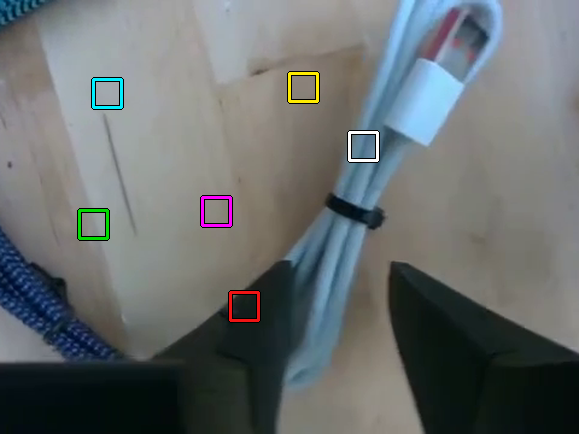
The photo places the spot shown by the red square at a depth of 7.7 centimetres.
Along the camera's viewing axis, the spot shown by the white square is 9.8 centimetres out.
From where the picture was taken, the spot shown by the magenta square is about 11.3 centimetres away.
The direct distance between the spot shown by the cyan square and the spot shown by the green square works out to 3.8 centimetres.
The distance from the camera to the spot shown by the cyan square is 11.5 centimetres.
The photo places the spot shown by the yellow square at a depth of 11.0 centimetres.
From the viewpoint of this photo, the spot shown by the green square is 11.6 centimetres away.
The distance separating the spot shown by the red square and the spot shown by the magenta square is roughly 4.2 centimetres.
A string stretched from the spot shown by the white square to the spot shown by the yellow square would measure 2.6 centimetres.
